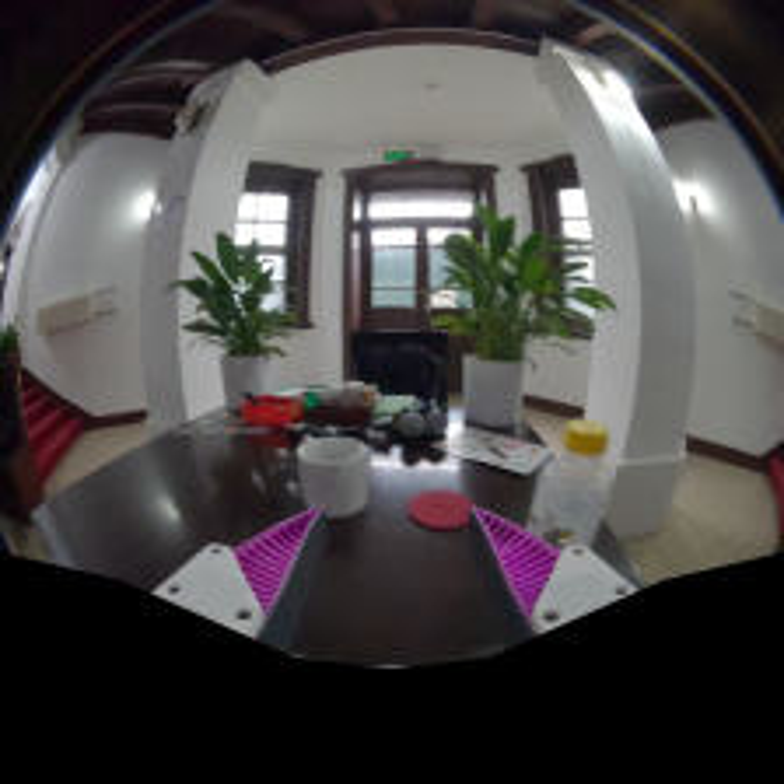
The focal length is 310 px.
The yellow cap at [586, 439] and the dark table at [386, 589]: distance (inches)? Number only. 8.7
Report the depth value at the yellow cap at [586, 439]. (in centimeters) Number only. 19.4
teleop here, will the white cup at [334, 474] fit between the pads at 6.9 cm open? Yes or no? No
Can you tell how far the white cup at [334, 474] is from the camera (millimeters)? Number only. 350
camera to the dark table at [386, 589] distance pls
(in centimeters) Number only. 24.7
